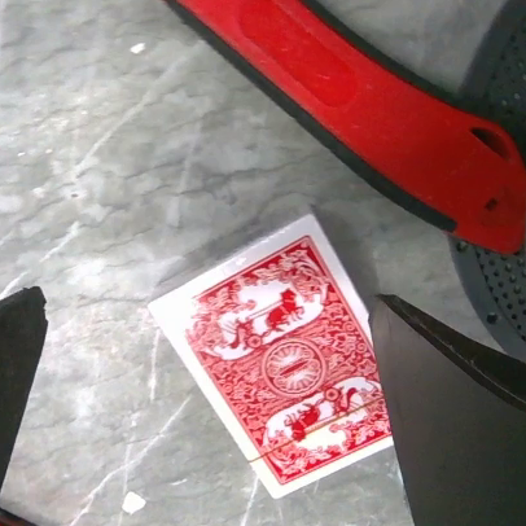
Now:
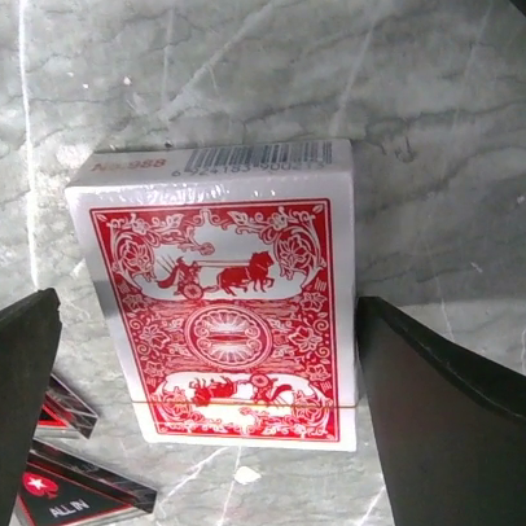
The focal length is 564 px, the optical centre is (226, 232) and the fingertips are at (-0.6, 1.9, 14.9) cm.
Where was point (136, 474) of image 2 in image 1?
[34, 513]
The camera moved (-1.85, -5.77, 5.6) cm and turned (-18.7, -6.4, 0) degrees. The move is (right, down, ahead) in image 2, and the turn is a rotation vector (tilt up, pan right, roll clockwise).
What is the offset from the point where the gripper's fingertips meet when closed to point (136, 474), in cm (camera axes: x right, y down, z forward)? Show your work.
In image 1: (34, 513)
Lens distortion: small
Corrected for the turn = (34, 513) rotated by (18.7, 6.4, 0) degrees = (117, 304)
Disparity in y = 304 − 474 = -170 px
Pixels from centre = 304 − 232 = 72 px
Depth = (focal length × move down − pixels from centre × move ahead) / disparity = (564 × (-5.77) − 72 × 5.6) / (-170) = (-3254.28 − 403.2) / (-170) = -3657.48 / (-170) = 21.5 cm
Right of the camera = (x − centre x) × depth / focal length = (136 − 226) × 21.5 / 564 = -3.4 cm
Down from the camera = (y − centre y) × depth / focal length = (474 − 232) × 21.5 / 564 = 9.2 cm
From the fingertips = (right, down, depth) − fingertips = (-3.4, 9.2, 21.5) − (-0.6, 1.9, 14.9) = (-2.8, 7.3, 6.6) cm
Between the fingers? no
